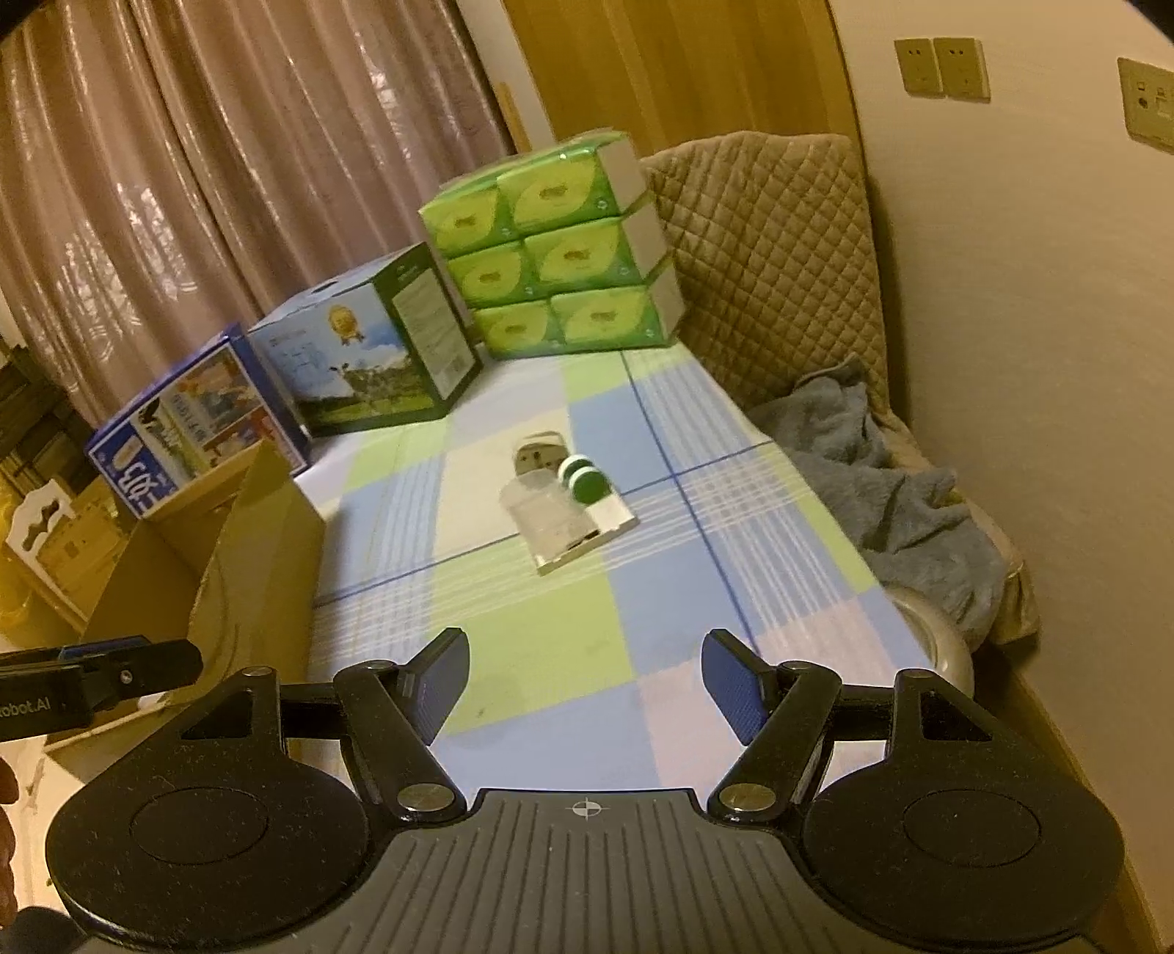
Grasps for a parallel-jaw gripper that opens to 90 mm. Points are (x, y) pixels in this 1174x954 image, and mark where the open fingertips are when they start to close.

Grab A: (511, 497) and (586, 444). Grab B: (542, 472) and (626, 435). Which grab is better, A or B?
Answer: A

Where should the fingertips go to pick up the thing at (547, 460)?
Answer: [[516, 496], [584, 448]]

